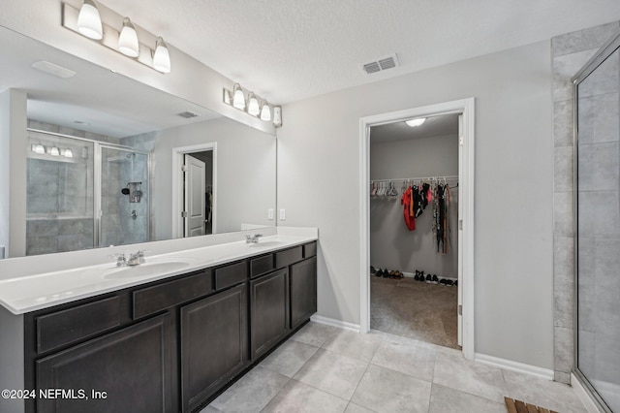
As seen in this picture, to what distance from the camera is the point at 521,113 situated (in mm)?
1998

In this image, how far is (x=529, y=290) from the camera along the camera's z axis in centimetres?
199

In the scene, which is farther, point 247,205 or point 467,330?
point 247,205

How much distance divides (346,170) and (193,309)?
6.01 feet

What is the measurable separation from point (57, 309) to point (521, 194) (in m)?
2.78

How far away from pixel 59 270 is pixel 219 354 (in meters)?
1.01

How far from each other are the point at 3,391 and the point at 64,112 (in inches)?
52.6

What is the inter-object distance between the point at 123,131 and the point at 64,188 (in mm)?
515

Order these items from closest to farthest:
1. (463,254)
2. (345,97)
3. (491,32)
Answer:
(491,32)
(463,254)
(345,97)

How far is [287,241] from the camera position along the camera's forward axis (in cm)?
260

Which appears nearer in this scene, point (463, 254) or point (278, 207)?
point (463, 254)

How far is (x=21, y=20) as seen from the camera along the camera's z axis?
1.25 meters

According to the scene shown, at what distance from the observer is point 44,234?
1.41 meters

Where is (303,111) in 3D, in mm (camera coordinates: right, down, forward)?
(-69, -1045, 2918)

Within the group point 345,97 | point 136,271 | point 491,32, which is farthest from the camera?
point 345,97

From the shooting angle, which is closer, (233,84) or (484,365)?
(484,365)

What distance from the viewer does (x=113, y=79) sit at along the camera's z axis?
162 centimetres

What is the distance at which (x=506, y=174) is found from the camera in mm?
2049

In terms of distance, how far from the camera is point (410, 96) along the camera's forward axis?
2.41 metres

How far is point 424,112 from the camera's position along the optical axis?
233 cm

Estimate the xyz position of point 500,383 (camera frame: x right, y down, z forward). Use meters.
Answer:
(1.34, 1.24, 1.87)

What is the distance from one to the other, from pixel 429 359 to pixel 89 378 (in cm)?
224

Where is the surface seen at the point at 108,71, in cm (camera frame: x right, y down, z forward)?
(-119, -80, 157)
